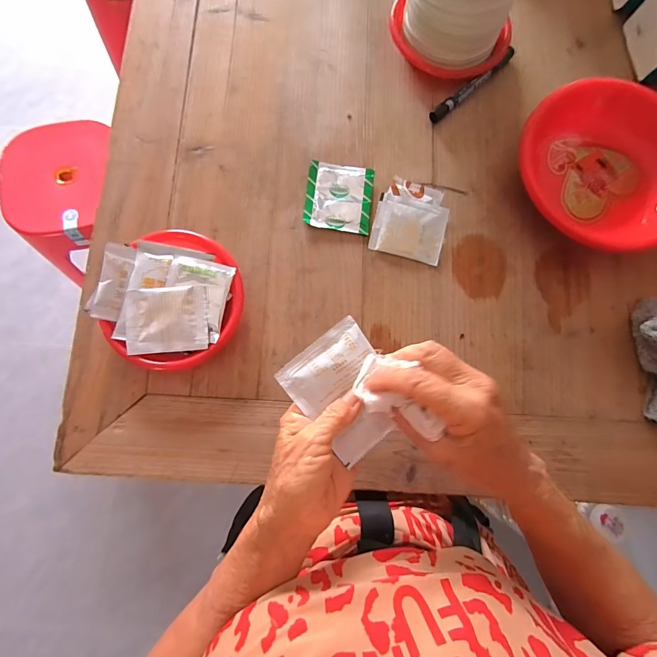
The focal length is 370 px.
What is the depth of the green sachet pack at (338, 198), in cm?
41.9
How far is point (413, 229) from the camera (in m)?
0.40
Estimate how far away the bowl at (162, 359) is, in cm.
38.0
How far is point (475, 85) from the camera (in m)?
0.44
